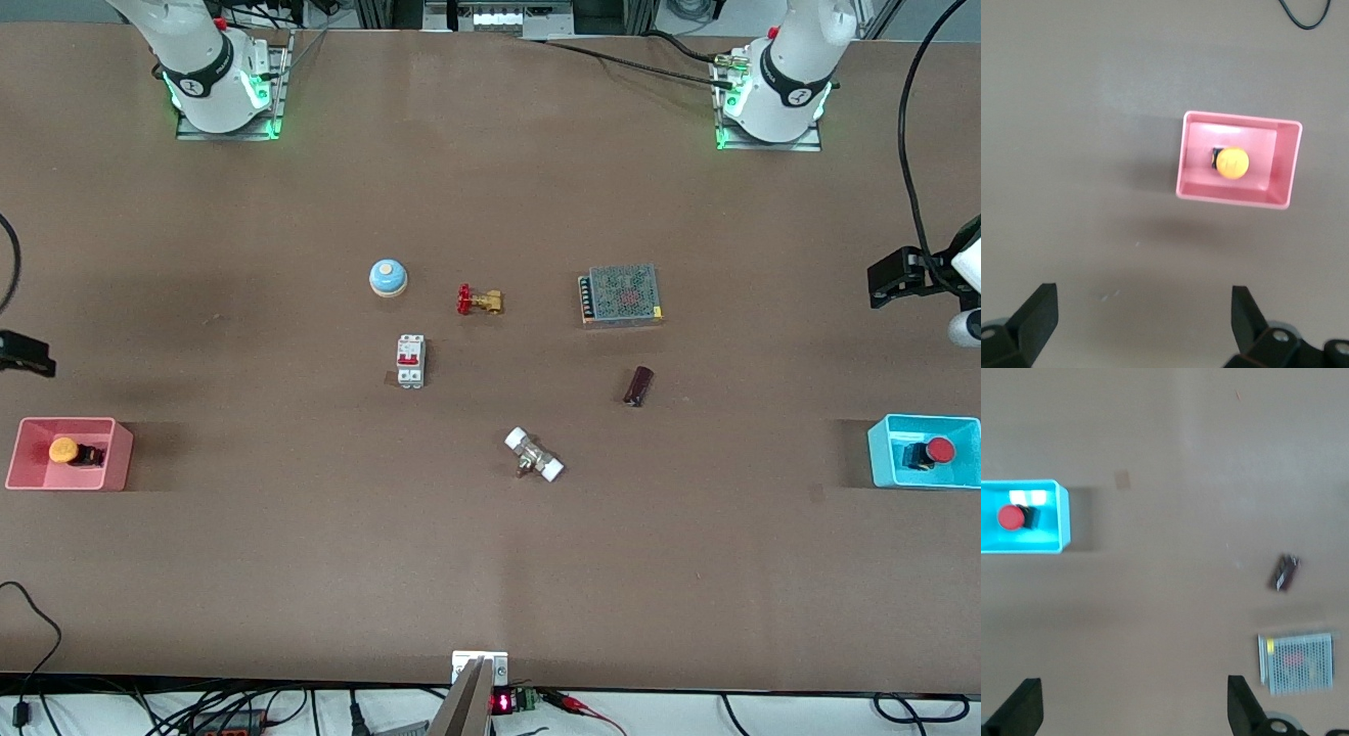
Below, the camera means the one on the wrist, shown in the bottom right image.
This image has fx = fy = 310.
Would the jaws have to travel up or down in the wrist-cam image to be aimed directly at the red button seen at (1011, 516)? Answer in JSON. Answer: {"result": "up"}
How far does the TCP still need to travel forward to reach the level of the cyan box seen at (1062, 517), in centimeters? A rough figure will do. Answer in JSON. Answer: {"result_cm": 34}
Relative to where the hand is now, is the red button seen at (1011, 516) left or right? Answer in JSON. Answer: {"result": "left"}
